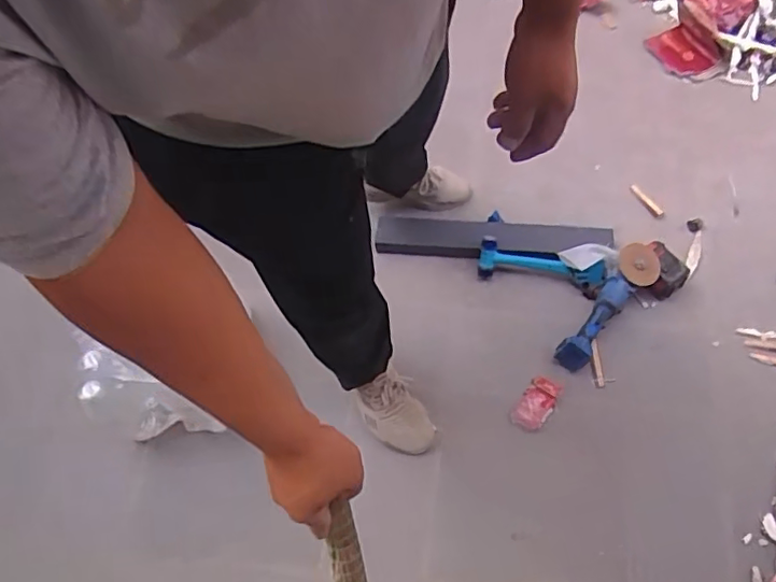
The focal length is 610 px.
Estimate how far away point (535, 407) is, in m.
1.315
